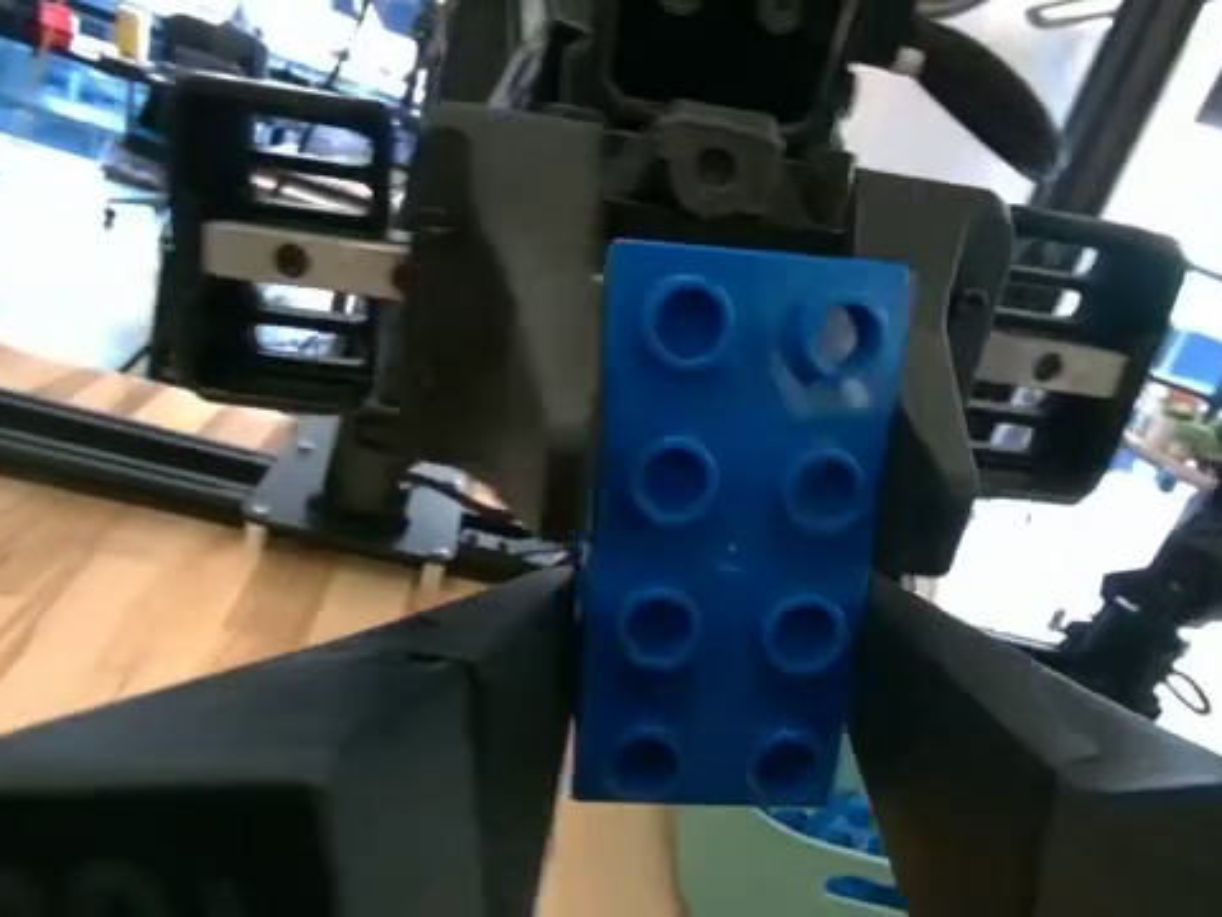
the blue block seen at (757,334), width
In cm, please.
=> About 3 cm across.
Compute the real length of the blue block seen at (757,334). In cm, please.
=> I'd put the blue block seen at (757,334) at 6 cm.
I want to know how far the blue block seen at (757,334) is from the camera. In cm, please.
=> That's 9 cm.
